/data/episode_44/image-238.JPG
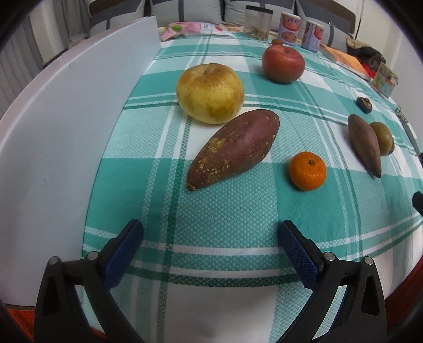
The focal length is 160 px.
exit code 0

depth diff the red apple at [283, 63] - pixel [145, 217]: 5.6 centimeters.
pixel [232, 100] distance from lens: 12.9 centimeters.
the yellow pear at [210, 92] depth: 12.2 centimeters.
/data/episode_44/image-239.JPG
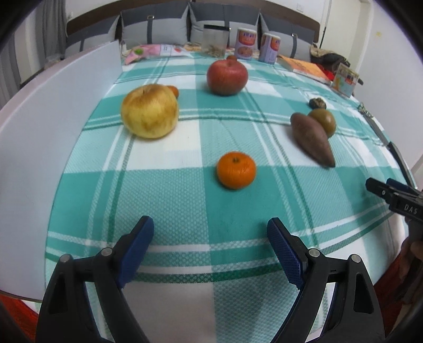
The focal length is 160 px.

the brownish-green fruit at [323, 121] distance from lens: 17.5 centimeters.
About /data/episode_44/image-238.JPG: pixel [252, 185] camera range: 12.6 centimeters.
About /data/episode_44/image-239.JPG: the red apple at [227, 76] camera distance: 21.4 centimeters.
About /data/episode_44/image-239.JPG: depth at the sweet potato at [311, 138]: 16.3 centimeters.
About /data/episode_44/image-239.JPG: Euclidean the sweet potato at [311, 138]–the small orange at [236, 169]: 11.4 centimeters.
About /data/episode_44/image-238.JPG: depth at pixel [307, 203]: 11.7 centimeters.
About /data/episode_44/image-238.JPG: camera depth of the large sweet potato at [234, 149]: 10.9 centimeters.
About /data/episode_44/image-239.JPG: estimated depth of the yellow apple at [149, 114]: 14.1 centimeters.
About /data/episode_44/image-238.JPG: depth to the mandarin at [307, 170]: 10.8 centimeters.
